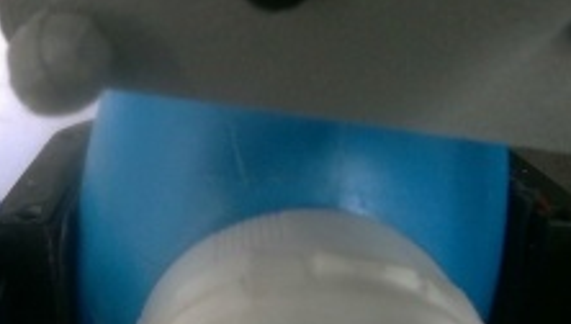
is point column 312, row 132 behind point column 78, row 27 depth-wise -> Yes.
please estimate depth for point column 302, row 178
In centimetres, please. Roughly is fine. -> 7 centimeters.
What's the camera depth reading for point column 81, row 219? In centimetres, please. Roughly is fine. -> 8 centimeters.
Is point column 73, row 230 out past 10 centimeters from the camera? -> No.
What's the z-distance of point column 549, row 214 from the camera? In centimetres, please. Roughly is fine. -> 9 centimeters.
